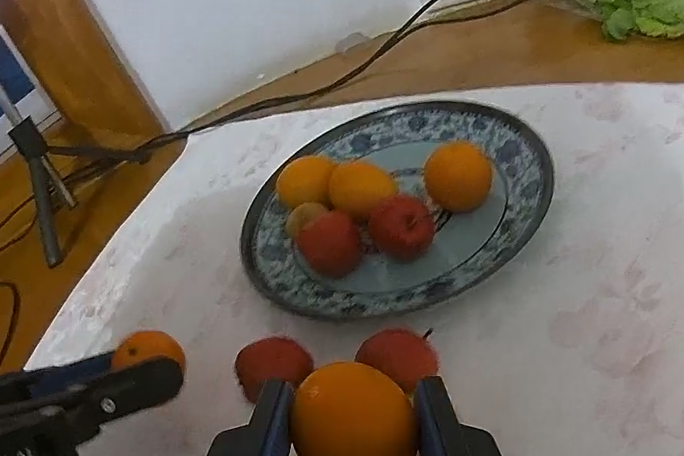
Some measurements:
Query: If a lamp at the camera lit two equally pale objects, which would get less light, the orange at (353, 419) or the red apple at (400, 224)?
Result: The red apple
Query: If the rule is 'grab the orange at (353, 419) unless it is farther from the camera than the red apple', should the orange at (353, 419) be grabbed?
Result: Yes
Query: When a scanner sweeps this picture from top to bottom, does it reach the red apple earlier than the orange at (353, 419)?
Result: Yes
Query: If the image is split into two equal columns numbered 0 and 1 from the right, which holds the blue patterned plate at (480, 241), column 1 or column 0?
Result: Column 0
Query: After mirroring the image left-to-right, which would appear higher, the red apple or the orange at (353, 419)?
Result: The red apple
